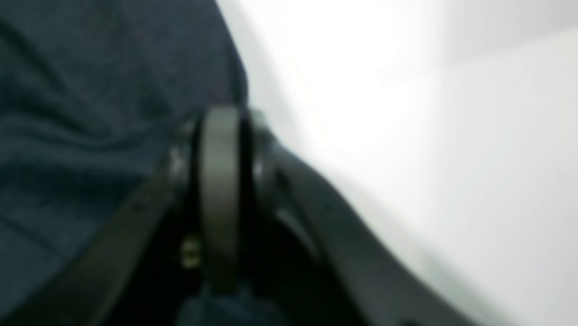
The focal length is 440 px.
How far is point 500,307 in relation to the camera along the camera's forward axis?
0.152 metres

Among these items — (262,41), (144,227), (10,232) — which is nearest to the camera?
(144,227)

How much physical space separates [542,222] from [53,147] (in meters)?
0.159

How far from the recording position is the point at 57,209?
0.402 feet

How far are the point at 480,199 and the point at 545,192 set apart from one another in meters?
0.023

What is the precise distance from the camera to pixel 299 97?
15.1cm

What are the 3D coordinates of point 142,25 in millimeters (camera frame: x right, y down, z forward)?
(-45, -42, 133)

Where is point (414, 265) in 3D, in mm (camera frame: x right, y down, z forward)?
(40, 34, 149)

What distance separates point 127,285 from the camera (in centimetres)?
6.3

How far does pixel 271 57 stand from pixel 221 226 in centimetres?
7.5

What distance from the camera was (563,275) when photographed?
0.157m

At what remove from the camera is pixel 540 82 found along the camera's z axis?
6.50 inches

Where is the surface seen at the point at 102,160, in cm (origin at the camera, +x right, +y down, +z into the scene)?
(-5.4, -0.1, 12.3)

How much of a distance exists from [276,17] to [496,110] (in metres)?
0.082

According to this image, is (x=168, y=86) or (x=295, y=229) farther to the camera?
(x=168, y=86)

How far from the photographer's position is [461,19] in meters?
0.164

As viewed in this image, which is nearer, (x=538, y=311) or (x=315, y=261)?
(x=315, y=261)

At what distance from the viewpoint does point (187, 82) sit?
131 mm

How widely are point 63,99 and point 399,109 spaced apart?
0.356 feet

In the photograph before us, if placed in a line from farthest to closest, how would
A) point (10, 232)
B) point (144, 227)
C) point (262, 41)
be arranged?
point (262, 41) > point (10, 232) > point (144, 227)

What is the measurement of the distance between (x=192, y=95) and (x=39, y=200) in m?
0.055

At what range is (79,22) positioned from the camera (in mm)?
131

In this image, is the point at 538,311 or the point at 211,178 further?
the point at 538,311
